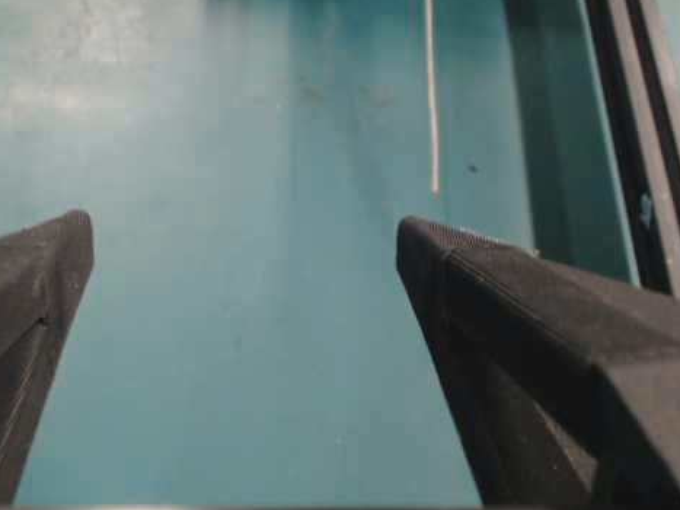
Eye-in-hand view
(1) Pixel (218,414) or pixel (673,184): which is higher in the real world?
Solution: Pixel (673,184)
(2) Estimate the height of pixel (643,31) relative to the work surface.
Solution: 3 centimeters
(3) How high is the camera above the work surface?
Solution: 27 centimeters
